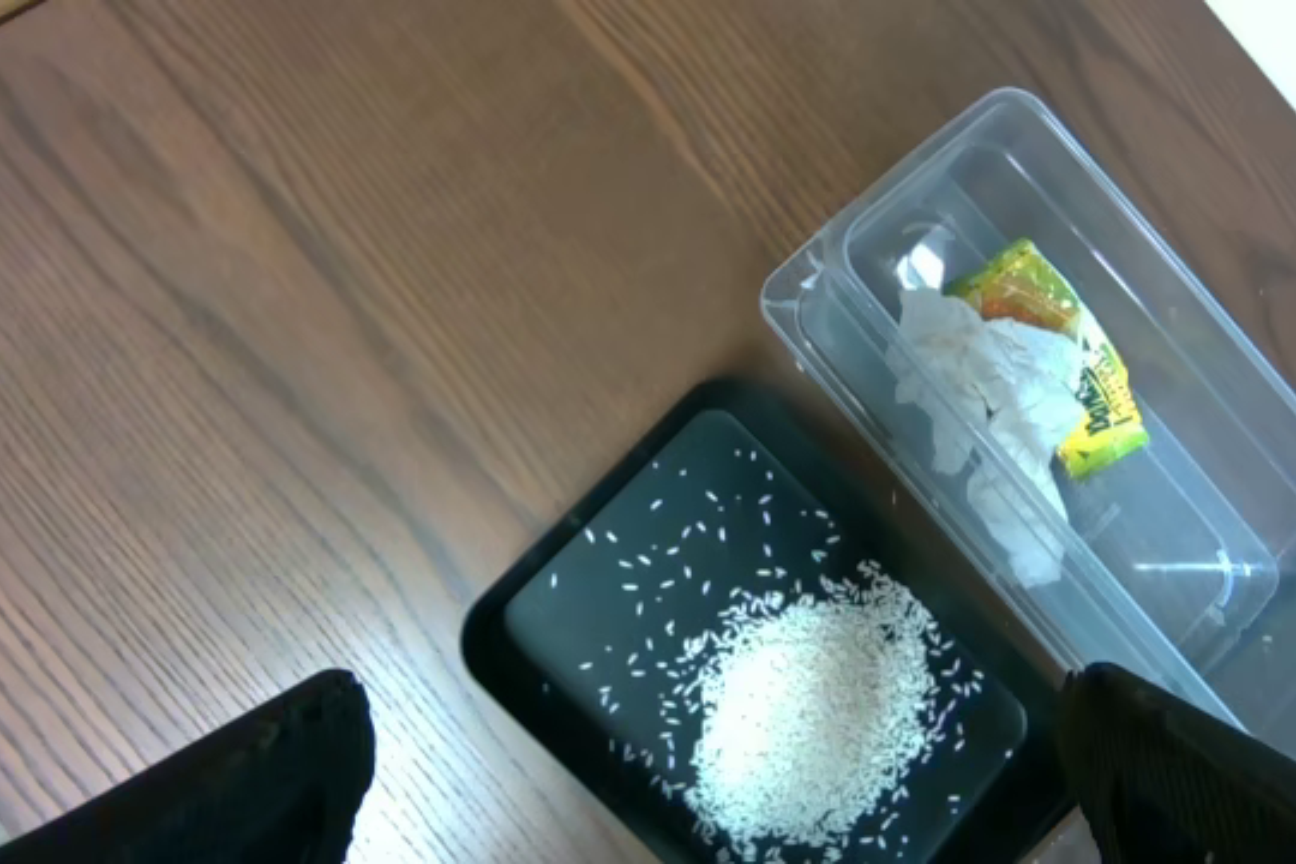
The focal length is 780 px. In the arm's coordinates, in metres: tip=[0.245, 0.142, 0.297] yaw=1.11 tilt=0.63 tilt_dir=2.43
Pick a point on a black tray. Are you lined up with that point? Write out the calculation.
Black tray: pixel (553, 622)
Where the gripper would land if it went straight down: (598, 590)
Offset right in the picture ≈ -0.022 m
Offset up in the picture ≈ -0.016 m
Picture right, in the arm's axes = (cos(yaw), sin(yaw)) = (cos(1.11), sin(1.11)) = (0.445, 0.896)
Picture up, in the arm's axes = (-sin(yaw), cos(yaw)) = (-0.896, 0.445)
Move = offset right × picture right + offset up × picture up = -0.022 × (0.445, 0.896) + (-0.016) × (-0.896, 0.445) = (0.005, -0.027) m
Goal = tip + move = (0.245, 0.142) + (0.005, -0.027) = (0.250, 0.115) m
Distance to move = √(0.005² + (-0.027)²) = 0.027 m
Lined up (within 0.02 m)? 0.027 ≥ 0.02, so no
